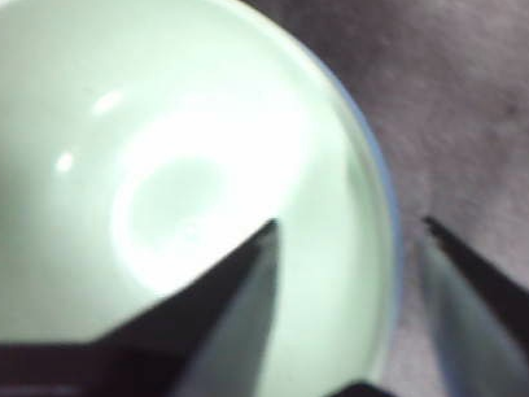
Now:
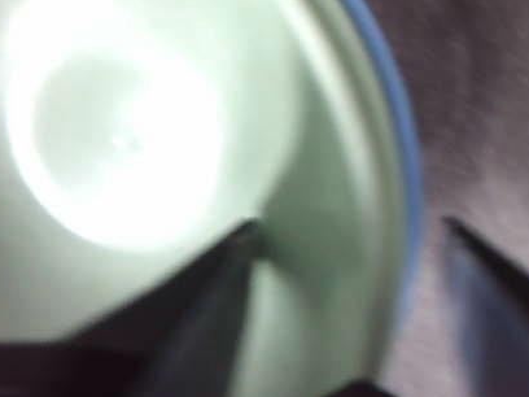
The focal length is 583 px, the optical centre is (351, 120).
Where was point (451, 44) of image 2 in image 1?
[418, 176]
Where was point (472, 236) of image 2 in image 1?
on the gripper
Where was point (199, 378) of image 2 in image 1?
on the gripper
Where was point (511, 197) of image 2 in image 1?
hidden
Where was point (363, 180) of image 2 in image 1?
moved
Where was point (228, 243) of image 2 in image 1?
on the gripper
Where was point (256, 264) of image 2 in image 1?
on the gripper
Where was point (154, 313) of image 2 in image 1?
on the gripper
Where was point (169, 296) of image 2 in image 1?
on the gripper
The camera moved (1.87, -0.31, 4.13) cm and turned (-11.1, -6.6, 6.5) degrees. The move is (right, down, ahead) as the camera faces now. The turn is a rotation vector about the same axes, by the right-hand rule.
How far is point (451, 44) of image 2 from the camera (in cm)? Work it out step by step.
Same point in image 1: (418, 176)
Lens distortion: small
With the camera's turn undone = (418, 176) rotated by (11.1, 6.6, -6.5) degrees = (487, 51)
Parallax in x = 487 - 451 = 36 px
Pixels from centre = 487 - 351 = 136 px
Depth = (focal length * move right - pixels from centre * move ahead) / parallax = (583 * 1.87 - 136 * 4.13) / 36 = (1090.21 - 561.68) / 36 = 528.53 / 36 = 14.7 cm
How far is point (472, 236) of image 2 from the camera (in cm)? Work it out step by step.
Same point in image 1: it moves with the camera, so can't triangulate
Estimated depth ≈ 12.1 cm
